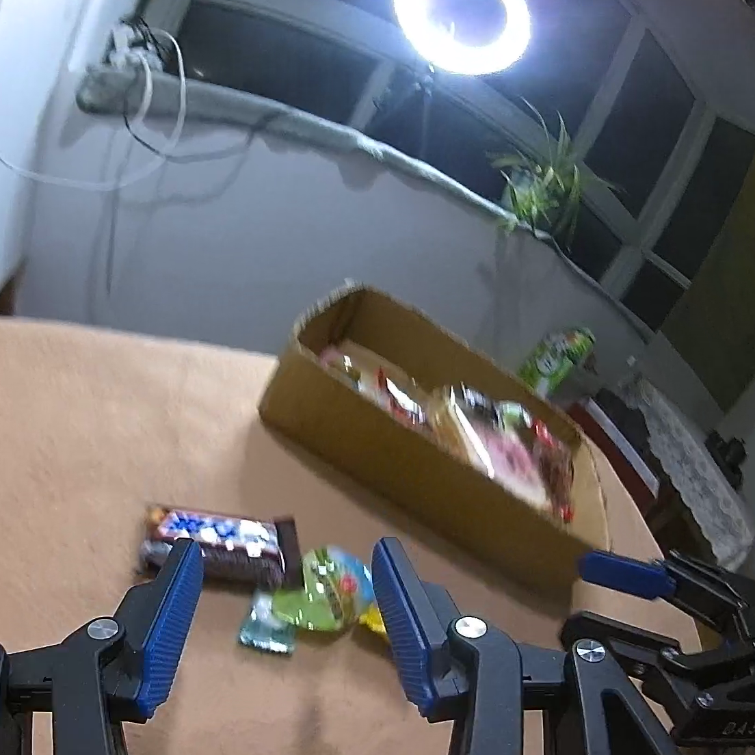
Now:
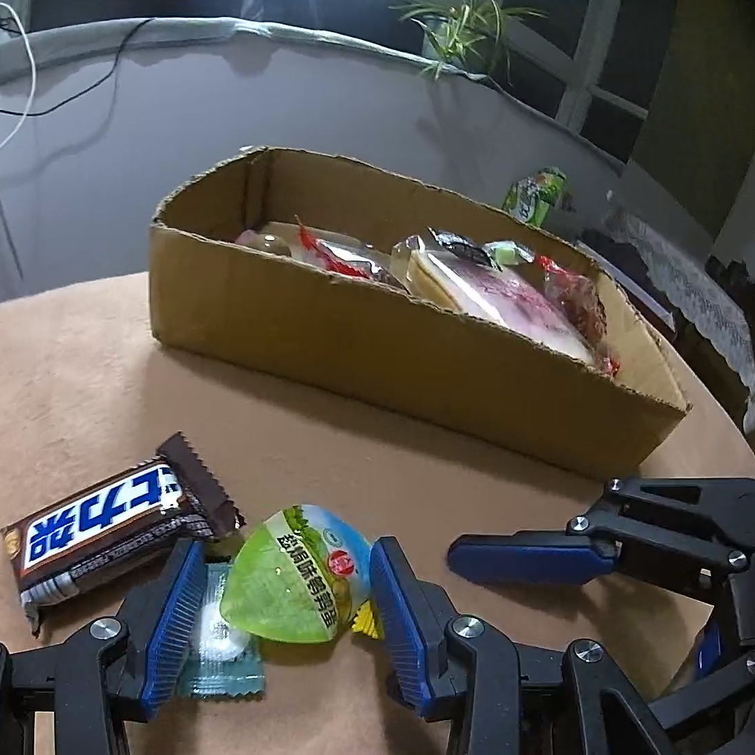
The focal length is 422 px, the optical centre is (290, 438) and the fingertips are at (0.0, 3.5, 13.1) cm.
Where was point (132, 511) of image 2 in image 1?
[244, 542]
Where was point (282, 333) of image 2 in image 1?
[351, 442]
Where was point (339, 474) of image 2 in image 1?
[367, 544]
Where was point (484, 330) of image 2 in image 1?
[476, 477]
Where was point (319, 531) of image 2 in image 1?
[336, 563]
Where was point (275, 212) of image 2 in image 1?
[353, 331]
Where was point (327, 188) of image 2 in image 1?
[397, 329]
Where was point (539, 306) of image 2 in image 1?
[523, 461]
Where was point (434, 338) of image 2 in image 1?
[444, 473]
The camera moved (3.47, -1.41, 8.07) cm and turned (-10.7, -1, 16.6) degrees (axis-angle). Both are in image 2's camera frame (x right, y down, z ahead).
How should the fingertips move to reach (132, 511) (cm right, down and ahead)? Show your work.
In image 1: (244, 542)
Lens distortion: small
Without the rotation = (244, 542) rotated by (10.7, 1, -16.6) degrees = (272, 470)
Shift in x = 272 − 132 = 140 px
Pixels from centre = 272 − 290 = -18 px
Depth = (focal length × move right − pixels from centre × move ahead) ÷ shift = (422 × 3.47 − (-18) × 8.07) ÷ 140 = (1464.34 − (-145.26)) ÷ 140 = 1609.6 ÷ 140 = 11.5 cm
Right of the camera ≈ -4.5 cm
Down from the camera ≈ 2.1 cm
From the fingertips = (right, down, depth) − fingertips = (-4.5, 2.1, 11.5) − (0.0, 3.5, 13.1) = (-4.5, -1.4, -1.6) cm
Between the fingers? maybe
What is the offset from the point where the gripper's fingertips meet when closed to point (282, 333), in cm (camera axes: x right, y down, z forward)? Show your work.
In image 1: (351, 442)
Lens distortion: small
Without the rotation = (351, 442) rotated by (10.7, 1, -16.6) degrees = (347, 344)
Shift in x = 347 − 282 = 65 px
Pixels from centre = 347 − 290 = 57 px
Depth = (focal length × move right − pixels from centre × move ahead) ÷ shift = (422 × 3.47 − 57 × 8.07) ÷ 65 = (1464.34 − 459.99) ÷ 65 = 1004.35 ÷ 65 = 15.5 cm
Right of the camera = (x − centre x) × depth ÷ focal length = (282 − 290) × 15.5 ÷ 422 = -0.3 cm
Down from the camera = (y − centre y) × depth ÷ focal length = (333 − 438) × 15.5 ÷ 422 = -3.9 cm
From the fingertips = (right, down, depth) − fingertips = (-0.3, -3.9, 15.5) − (0.0, 3.5, 13.1) = (-0.3, -7.4, 2.4) cm
Between the fingers? no
